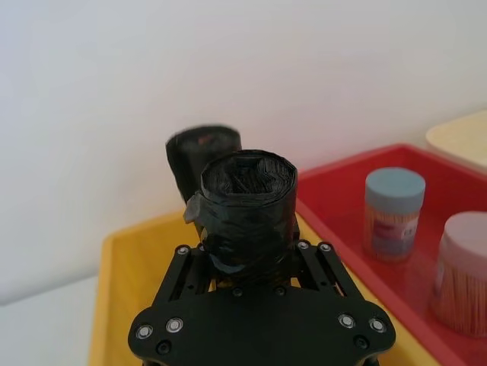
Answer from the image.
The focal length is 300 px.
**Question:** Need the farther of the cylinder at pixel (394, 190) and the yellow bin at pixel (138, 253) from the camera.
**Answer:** yellow bin

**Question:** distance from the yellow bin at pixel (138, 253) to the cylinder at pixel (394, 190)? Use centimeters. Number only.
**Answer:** 25.3

